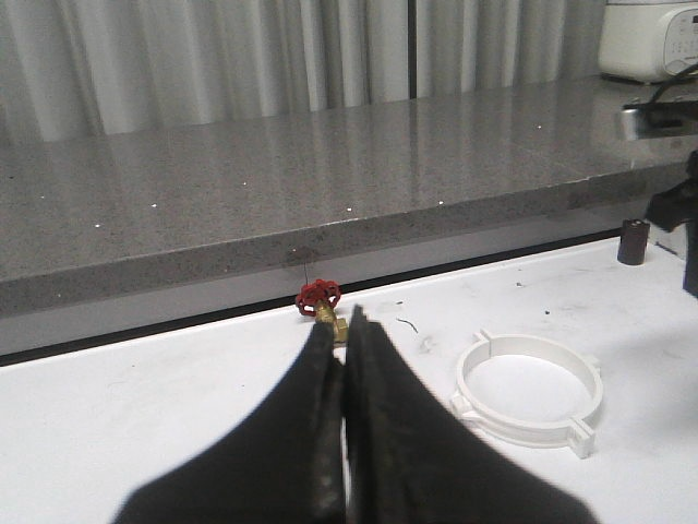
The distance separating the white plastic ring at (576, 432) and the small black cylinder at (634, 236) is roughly 0.337 m.
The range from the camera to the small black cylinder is 0.656 m.
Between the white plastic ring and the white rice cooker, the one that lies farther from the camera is the white rice cooker.
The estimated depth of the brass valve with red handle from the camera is 0.593 m.
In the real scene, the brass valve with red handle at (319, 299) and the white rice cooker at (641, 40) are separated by 1.051 m, point to point.
